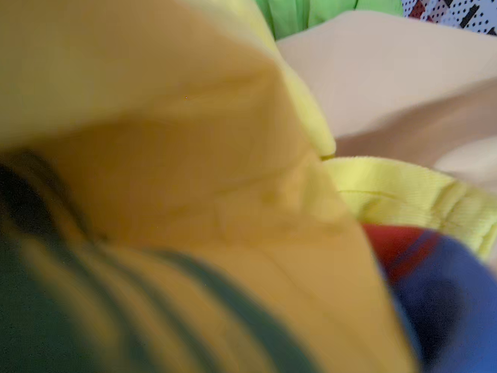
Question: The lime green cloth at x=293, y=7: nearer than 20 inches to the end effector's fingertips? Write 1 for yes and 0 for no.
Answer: 1

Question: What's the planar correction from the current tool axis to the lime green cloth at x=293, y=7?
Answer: right: 1.1 inches, up: 4.8 inches

